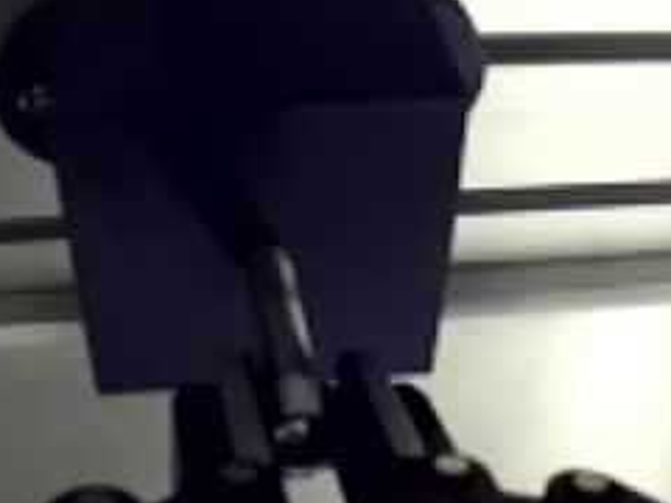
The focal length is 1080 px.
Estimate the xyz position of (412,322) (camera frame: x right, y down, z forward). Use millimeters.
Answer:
(16, 15, 225)

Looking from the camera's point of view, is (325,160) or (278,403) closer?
(278,403)

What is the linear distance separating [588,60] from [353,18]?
9.2 centimetres

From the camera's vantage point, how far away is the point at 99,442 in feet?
1.119

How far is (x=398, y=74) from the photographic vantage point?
193 mm

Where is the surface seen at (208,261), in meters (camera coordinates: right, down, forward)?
(-0.024, 0.002, 0.205)

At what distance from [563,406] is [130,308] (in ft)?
0.625

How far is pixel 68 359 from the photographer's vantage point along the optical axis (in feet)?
1.019

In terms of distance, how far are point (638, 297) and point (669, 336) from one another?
0.026 m

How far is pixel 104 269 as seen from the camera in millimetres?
202

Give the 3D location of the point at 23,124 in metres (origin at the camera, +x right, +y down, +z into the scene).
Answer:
(-0.075, -0.031, 0.251)

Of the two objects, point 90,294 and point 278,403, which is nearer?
point 278,403

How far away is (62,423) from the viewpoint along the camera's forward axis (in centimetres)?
33.2

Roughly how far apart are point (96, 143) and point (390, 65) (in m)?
0.055

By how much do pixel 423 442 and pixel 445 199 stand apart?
0.063 metres

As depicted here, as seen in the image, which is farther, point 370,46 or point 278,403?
point 370,46

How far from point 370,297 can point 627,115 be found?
109 mm

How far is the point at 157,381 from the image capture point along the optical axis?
0.739 feet

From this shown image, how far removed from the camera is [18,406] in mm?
324

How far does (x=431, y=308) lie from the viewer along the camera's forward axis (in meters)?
0.223

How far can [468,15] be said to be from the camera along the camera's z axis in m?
0.255
